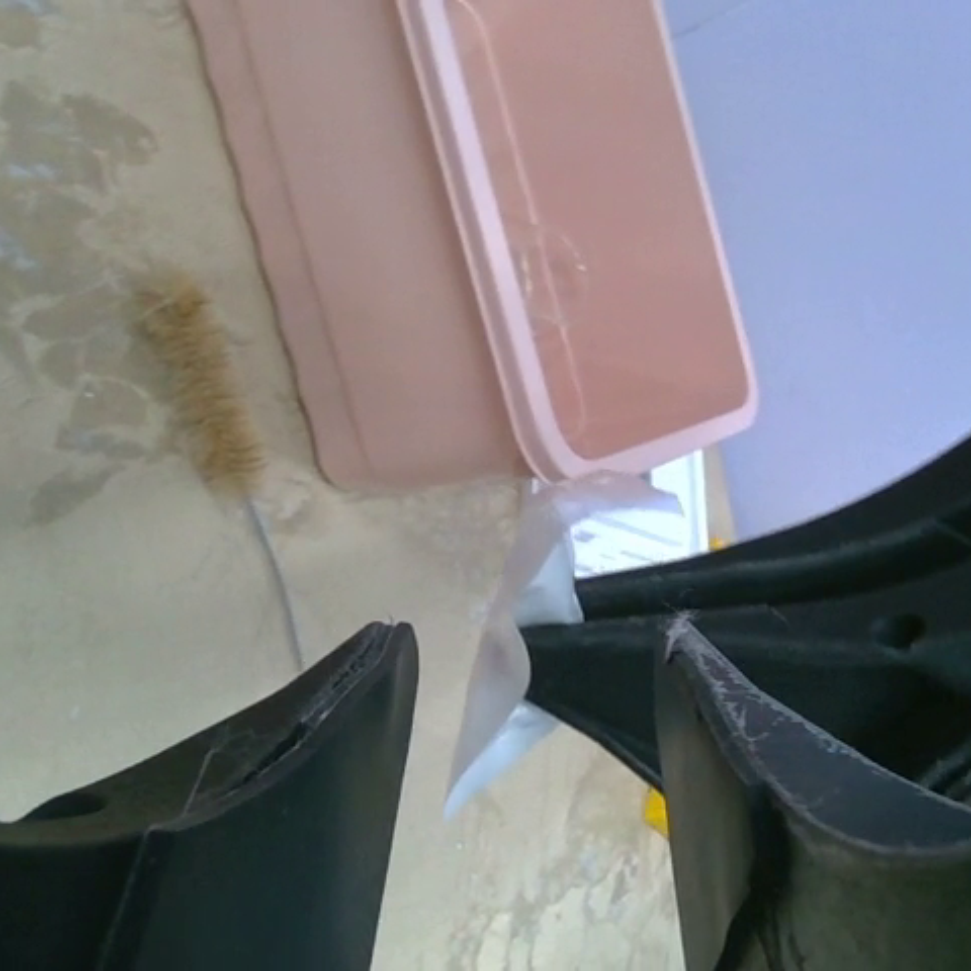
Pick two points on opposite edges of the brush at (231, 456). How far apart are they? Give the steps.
Real span ≈ 15.4 cm
Endpoints: (158, 271), (295, 617)
Span in pixels = √((295 − 158)² + (617 − 271)²) = 372 px
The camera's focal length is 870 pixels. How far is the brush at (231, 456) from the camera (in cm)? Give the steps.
Distance from the camera = focal length × real span / span in pixels = 870 × 15.4 / 372 = 36.0 cm
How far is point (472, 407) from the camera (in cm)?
32.0
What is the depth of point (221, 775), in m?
0.080
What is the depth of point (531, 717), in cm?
18.1
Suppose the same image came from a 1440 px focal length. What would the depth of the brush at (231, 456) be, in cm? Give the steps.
Distance from the camera = focal length × real span / span in pixels = 1440 × 15.4 / 372 = 59.6 cm
